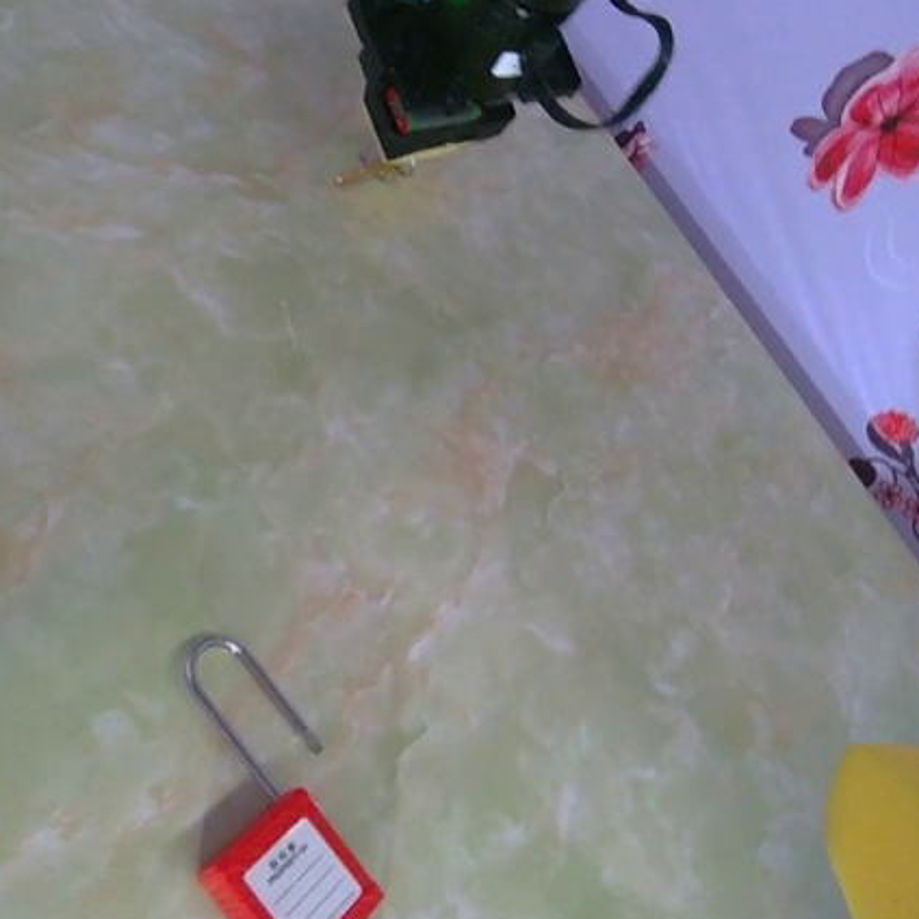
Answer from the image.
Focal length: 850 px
**If the red padlock at pixel <291, 883> were pushed directly away from the centre of the photo, which way would it move in the image, left or right?**
left

**After the wrist spins the camera 180 degrees about its viewing axis, where does the thin metal shackle at pixel <209, 640> appear, right or left?**
right

**Moving your eyes downward from the top of the picture, which do you hit first: the red padlock at pixel <291, 883> or the thin metal shackle at pixel <209, 640>?**
the thin metal shackle

**Right or left: which direction should I push the red padlock at pixel <291, 883> to widen its gap from the photo's centre line?**
left

**Would a rightward sideways sweep of the gripper, in the camera's view, be the direction that could clip the thin metal shackle at pixel <209, 640>?**
no

**Scanning upward from the bottom edge of the image, which of the red padlock at pixel <291, 883> or the thin metal shackle at pixel <209, 640> do you hit first?**
the red padlock

